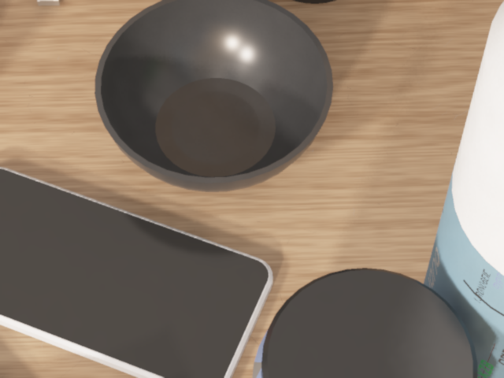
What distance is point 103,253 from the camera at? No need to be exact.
0.61m.
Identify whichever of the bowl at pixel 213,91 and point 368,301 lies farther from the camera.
The bowl at pixel 213,91.
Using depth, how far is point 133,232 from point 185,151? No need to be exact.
0.06m.
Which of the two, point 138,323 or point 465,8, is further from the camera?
Point 465,8.
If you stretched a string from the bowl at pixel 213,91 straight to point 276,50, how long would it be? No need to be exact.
0.04m.
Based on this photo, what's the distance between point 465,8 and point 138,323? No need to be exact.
0.26m.
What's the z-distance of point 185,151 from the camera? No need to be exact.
0.65m.
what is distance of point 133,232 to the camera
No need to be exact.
0.62m.
